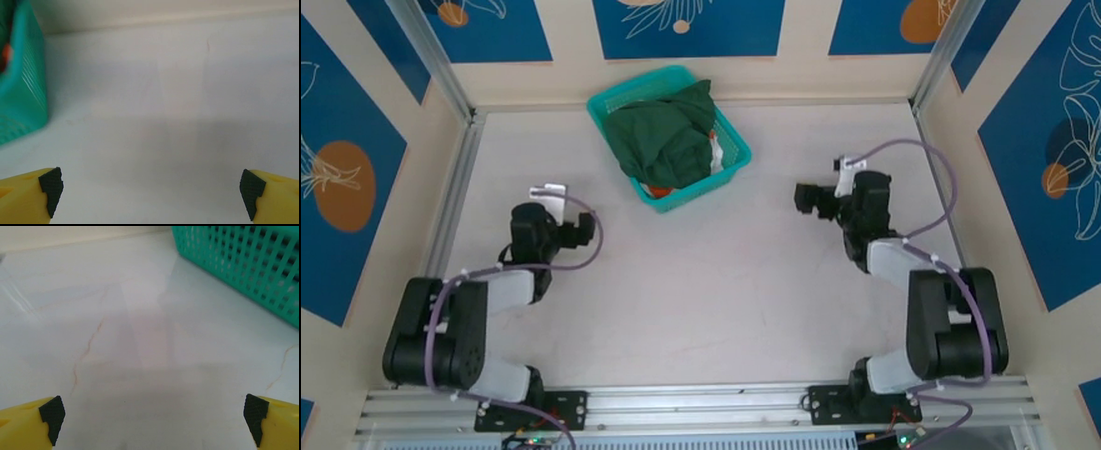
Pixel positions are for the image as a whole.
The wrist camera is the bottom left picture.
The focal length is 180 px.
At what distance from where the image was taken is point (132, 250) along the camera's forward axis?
33.0 cm

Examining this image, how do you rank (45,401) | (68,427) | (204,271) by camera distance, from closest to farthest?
(45,401) → (68,427) → (204,271)

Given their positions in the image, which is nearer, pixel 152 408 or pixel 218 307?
pixel 152 408

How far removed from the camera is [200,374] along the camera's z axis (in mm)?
177

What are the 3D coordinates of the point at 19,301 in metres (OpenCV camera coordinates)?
(-0.194, -0.054, 0.271)

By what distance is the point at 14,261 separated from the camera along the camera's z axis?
0.346 metres

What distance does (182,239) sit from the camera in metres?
0.274

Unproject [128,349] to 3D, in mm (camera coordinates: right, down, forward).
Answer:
(-24, 12, 203)

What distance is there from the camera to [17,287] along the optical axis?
294 mm

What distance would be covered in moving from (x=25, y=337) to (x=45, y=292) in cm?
8.6

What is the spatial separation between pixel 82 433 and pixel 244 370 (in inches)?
6.20

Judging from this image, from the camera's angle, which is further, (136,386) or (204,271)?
(204,271)

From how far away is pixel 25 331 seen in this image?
233mm

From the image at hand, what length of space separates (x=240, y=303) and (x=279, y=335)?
5.7 cm

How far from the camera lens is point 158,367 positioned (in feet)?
0.610

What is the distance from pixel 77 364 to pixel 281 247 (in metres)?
0.231

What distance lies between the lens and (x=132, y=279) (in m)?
0.279
